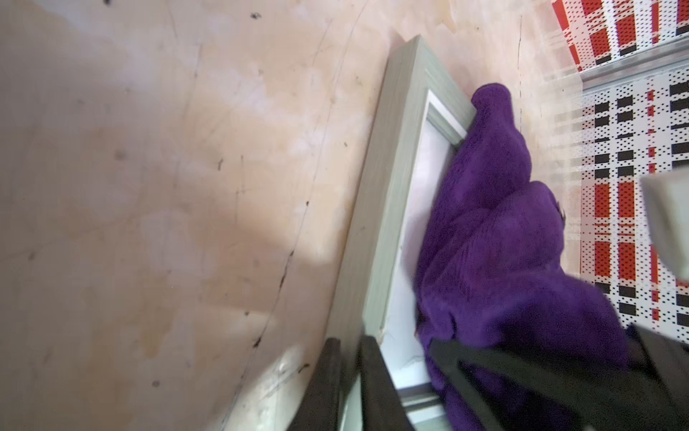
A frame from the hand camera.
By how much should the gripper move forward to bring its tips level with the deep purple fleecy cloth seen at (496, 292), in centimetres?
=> 2.0 cm
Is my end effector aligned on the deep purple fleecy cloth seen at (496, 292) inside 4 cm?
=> no
